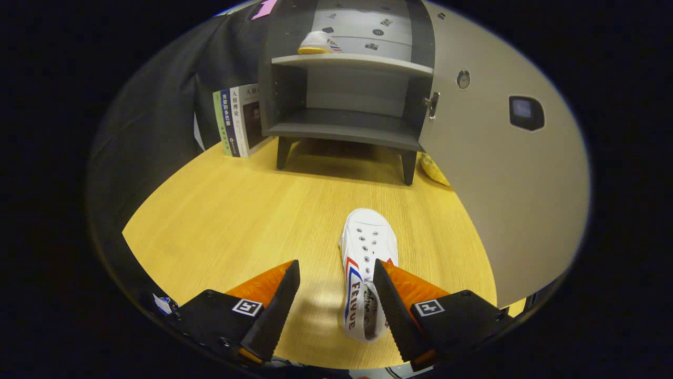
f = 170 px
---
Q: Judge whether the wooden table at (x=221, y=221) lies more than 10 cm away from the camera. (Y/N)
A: Y
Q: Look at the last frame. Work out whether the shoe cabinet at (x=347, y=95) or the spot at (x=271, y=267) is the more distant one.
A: The shoe cabinet at (x=347, y=95)
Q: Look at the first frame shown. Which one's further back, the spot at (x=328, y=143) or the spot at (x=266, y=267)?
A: The spot at (x=328, y=143)
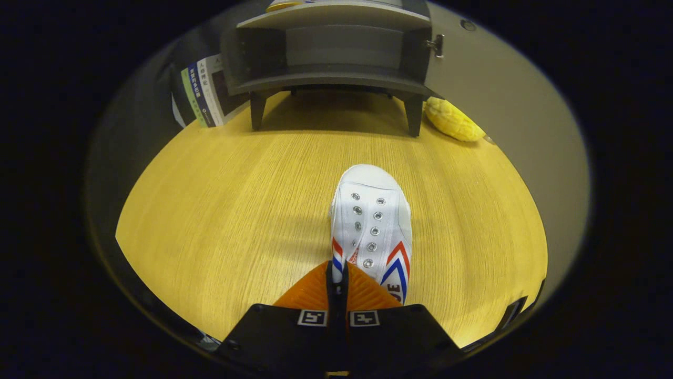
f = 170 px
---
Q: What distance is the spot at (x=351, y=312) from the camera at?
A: About 6.5 cm
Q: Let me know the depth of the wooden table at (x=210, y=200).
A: About 19.5 cm
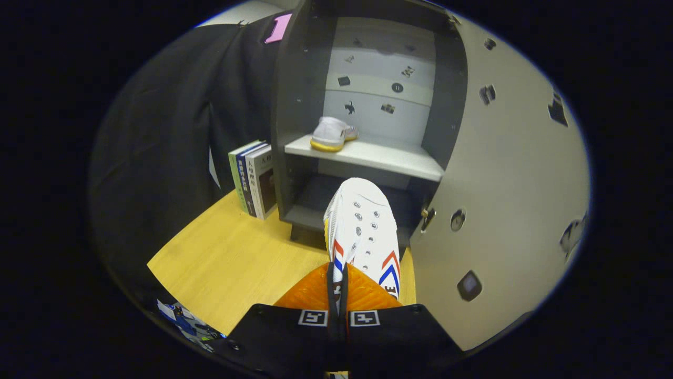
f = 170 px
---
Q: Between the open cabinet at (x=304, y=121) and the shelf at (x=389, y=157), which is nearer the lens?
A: The shelf
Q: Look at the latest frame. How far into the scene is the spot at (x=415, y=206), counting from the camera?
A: About 46.1 cm
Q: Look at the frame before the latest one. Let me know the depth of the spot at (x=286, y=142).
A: About 27.5 cm
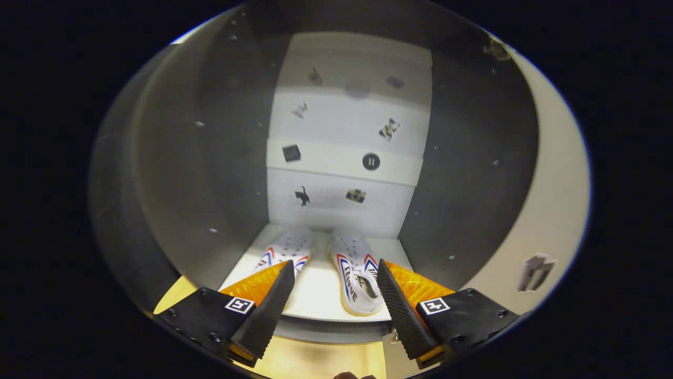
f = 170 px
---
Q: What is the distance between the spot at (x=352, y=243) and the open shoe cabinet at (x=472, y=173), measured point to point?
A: About 26.0 cm
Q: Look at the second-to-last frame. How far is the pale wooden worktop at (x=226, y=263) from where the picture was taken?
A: About 36.3 cm
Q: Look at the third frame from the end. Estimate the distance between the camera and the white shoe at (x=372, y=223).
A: About 14.1 cm
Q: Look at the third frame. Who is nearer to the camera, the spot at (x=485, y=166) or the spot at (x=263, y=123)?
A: The spot at (x=485, y=166)
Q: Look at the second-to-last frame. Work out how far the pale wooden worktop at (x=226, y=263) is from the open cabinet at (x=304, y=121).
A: About 48.4 cm
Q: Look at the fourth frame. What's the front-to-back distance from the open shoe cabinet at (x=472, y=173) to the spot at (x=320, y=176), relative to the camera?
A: About 19.1 cm
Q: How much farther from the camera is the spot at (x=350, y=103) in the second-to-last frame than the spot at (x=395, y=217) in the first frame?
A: 18.0 cm
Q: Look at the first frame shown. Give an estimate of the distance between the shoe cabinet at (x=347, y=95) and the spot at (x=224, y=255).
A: About 58.9 cm
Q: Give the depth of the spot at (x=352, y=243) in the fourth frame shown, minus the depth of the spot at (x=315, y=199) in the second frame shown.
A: 13.1 cm
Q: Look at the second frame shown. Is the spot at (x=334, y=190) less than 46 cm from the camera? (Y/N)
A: Y
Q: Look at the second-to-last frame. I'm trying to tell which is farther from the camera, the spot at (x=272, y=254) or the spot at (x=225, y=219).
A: The spot at (x=225, y=219)
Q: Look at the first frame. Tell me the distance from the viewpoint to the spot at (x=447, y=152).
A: About 20.3 cm
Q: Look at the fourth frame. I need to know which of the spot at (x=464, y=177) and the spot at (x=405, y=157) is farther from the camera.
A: The spot at (x=405, y=157)
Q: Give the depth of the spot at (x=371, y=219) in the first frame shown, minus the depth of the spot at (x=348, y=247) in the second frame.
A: 11.2 cm
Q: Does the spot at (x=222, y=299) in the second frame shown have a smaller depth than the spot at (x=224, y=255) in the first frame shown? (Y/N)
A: Y
